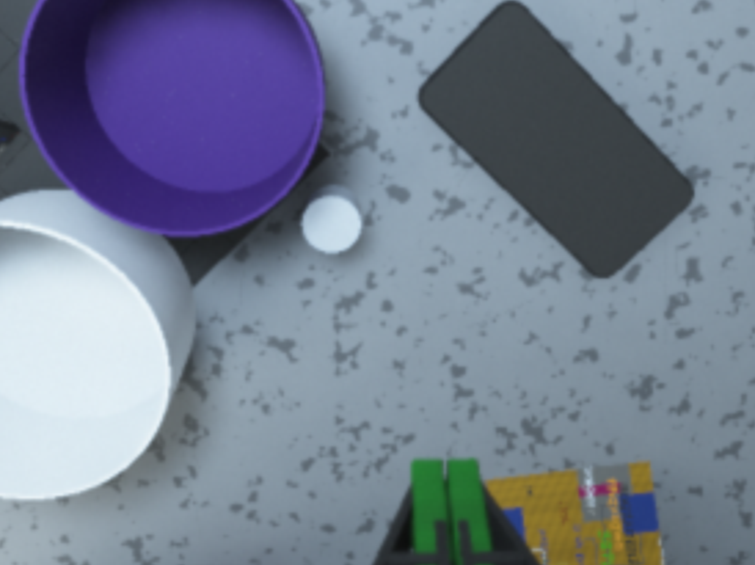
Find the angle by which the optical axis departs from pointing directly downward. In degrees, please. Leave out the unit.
21
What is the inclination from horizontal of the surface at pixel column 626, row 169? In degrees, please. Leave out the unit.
0
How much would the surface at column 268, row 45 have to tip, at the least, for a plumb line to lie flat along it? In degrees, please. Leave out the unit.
90
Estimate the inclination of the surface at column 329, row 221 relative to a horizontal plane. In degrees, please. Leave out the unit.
0
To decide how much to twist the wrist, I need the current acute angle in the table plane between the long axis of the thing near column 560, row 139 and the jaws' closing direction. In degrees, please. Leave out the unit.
43
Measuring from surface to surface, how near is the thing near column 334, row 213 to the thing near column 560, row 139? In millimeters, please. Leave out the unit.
59
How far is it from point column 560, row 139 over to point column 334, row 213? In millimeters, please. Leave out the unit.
127
